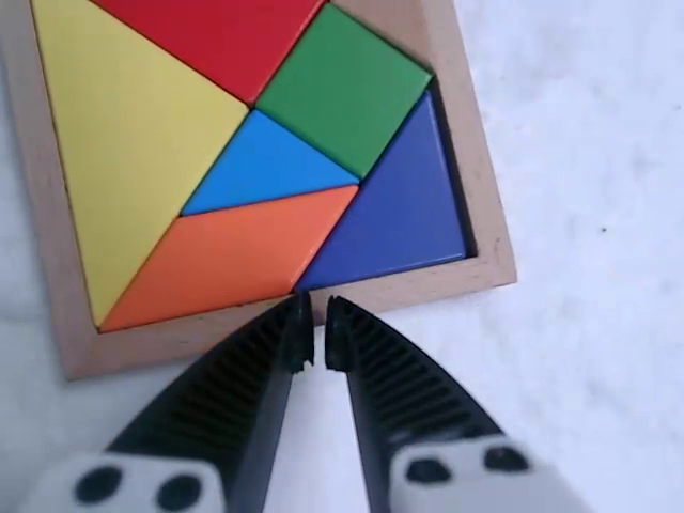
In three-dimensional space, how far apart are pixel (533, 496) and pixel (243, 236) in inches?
Approximately 3.4 in.

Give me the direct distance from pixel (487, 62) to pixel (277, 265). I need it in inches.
Approximately 3.4 in.

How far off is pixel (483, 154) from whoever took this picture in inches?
Approximately 5.2 in.

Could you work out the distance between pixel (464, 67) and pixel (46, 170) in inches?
Approximately 4.5 in.

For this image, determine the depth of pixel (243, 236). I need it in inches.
Approximately 4.9 in.

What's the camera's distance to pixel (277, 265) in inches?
Approximately 4.9 in.

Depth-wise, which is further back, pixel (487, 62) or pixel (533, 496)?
Pixel (487, 62).

